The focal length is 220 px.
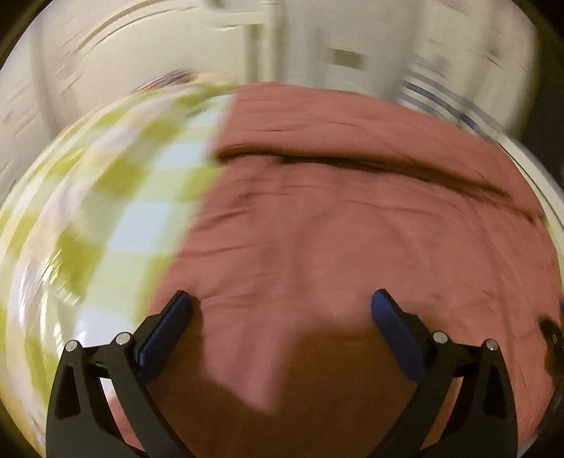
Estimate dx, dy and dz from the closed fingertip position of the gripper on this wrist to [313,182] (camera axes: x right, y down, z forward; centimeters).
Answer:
(2.3, -6.9, 1.9)

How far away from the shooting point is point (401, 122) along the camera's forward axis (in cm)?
16.7

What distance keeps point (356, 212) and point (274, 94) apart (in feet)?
0.530

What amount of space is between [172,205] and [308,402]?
166 millimetres

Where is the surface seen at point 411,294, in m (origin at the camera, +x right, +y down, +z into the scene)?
(0.074, 0.036, 0.104)

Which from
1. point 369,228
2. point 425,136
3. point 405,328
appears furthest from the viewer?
point 425,136

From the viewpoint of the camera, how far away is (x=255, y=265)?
0.113 metres

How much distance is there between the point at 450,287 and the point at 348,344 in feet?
0.262

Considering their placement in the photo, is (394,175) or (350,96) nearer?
(394,175)

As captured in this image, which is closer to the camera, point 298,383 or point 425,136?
point 298,383

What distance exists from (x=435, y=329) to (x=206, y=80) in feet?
3.216

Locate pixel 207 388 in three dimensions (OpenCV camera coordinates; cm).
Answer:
(-3.4, 7.3, 7.8)

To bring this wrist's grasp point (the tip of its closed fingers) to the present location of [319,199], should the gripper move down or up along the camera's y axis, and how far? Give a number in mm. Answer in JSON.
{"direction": "up", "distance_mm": 55}

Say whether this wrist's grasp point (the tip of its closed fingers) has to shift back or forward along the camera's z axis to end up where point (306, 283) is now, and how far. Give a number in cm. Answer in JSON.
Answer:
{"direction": "back", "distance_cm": 2.2}

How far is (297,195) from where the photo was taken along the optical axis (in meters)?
0.142

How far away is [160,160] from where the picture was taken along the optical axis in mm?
205

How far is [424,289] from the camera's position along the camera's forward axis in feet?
0.343

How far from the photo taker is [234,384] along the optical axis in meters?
0.079

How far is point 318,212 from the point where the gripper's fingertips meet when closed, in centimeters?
5.3

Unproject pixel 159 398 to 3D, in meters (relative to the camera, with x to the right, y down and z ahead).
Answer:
(-0.060, 0.083, 0.071)

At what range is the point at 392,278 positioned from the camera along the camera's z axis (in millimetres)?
109

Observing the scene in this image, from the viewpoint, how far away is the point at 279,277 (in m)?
0.110

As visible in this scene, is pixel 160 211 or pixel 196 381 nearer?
pixel 196 381

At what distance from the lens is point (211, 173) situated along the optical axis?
186 mm

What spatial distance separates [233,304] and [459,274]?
14.5 cm

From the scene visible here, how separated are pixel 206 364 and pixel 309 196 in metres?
0.117

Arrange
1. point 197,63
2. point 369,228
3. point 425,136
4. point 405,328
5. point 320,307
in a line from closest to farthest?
point 405,328, point 320,307, point 369,228, point 425,136, point 197,63
